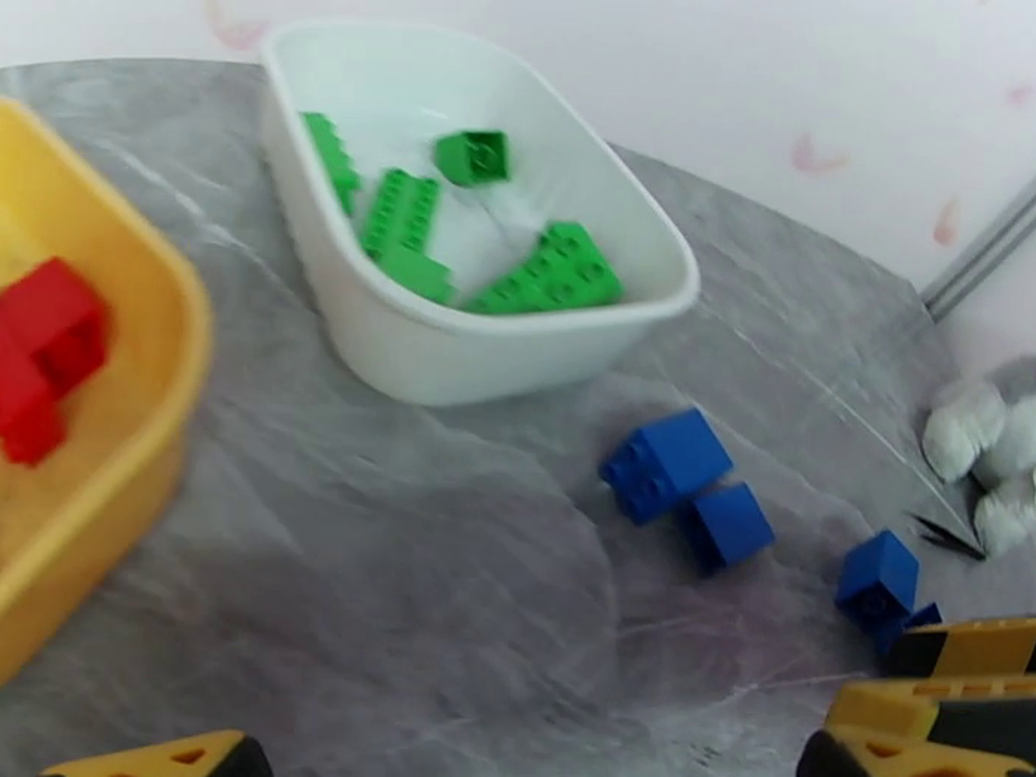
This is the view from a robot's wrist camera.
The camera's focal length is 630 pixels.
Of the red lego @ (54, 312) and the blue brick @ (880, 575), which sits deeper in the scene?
the blue brick
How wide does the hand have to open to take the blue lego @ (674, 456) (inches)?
1.3 in
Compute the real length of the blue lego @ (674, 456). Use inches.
2.0 in
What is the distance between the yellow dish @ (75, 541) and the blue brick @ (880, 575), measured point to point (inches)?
12.4 in
